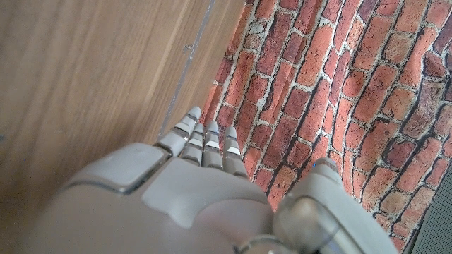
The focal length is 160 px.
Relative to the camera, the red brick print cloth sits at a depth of 21.7 inches.
